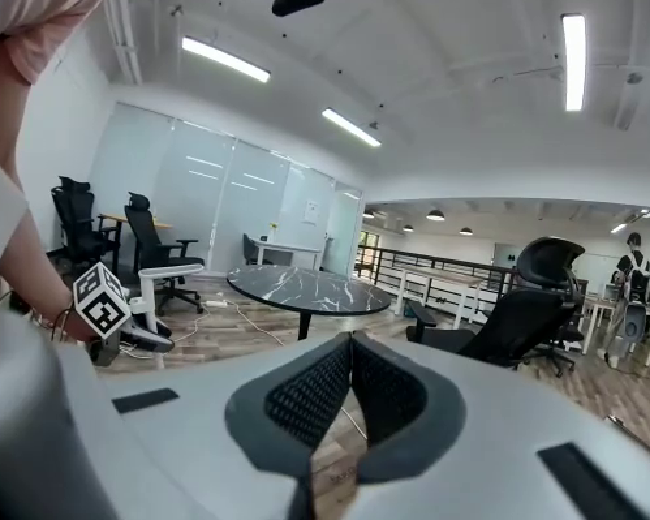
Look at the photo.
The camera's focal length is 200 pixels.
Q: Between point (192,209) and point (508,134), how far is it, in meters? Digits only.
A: 5.34
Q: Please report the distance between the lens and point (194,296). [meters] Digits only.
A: 2.08
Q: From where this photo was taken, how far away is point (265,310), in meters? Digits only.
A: 2.23
